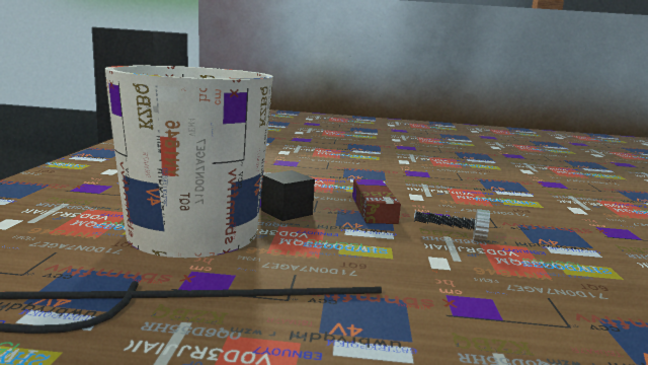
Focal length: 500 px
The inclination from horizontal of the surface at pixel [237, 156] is 86°.
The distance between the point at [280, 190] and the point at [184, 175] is 10.3 cm.
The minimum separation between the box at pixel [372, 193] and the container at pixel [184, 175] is 8.6 cm.
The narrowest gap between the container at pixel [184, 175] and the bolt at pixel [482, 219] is 11.9 cm.
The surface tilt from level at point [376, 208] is 89°.
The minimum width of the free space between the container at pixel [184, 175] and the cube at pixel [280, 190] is 2.0 cm.
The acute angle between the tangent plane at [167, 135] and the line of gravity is 4°.
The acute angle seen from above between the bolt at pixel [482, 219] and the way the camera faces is 76°.
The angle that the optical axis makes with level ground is 16°.
